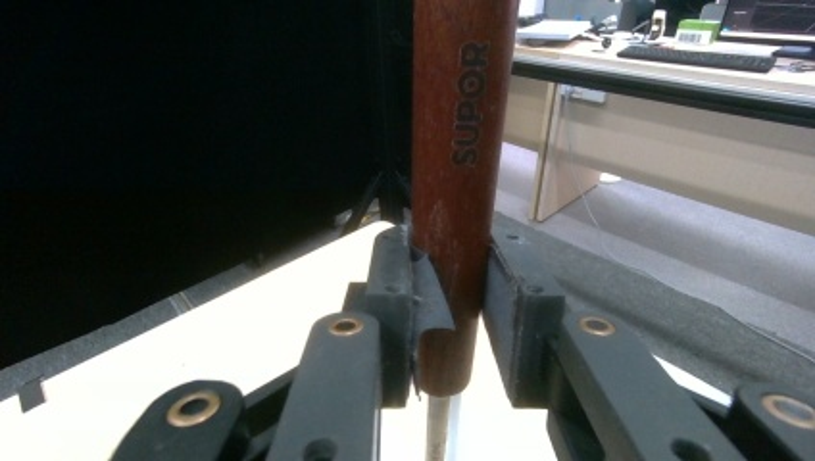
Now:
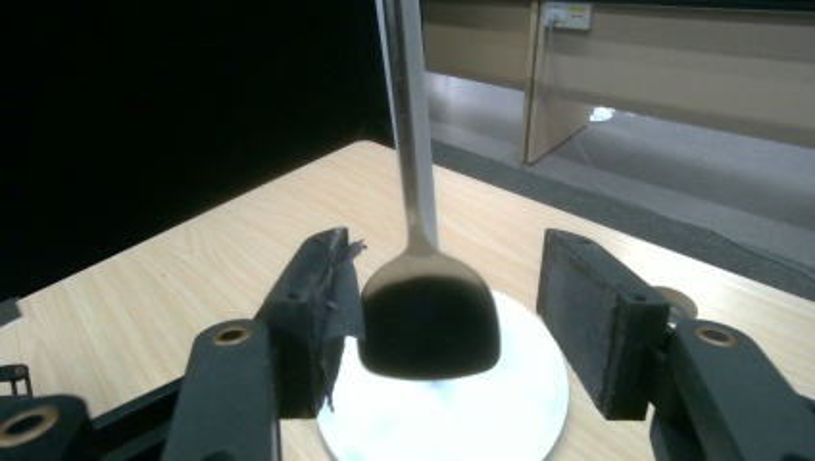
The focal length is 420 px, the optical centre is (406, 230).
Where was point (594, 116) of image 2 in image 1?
[605, 176]
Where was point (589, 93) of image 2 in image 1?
[600, 160]
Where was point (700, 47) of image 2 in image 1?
[712, 130]
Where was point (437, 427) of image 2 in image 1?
out of view
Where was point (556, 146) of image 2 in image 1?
[566, 205]
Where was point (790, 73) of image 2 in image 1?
[799, 165]
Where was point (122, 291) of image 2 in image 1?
[143, 380]
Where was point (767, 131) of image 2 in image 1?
[776, 217]
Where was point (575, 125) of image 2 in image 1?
[585, 185]
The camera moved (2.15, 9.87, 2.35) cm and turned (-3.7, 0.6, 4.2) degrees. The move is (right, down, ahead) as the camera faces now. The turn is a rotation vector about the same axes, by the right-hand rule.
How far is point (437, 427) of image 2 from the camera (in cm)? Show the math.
Same point in image 1: out of view, so can't triangulate
Estimated depth ~ 31.4 cm
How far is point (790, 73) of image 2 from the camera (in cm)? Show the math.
Same point in image 1: (799, 165)
Lens distortion: small
Without the rotation = (799, 165) rotated by (3.7, -0.6, -4.2) degrees = (790, 109)
Shift in y = 109 - 73 = 36 px
Pixels from centre = 109 - 230 = -121 px
Depth = (focal length * move down - pixels from centre * move ahead) / shift = (420 * 9.87 - (-121) * 2.35) / 36 = (4145.4 - (-284.35)) / 36 = 4429.75 / 36 = 123.0 cm
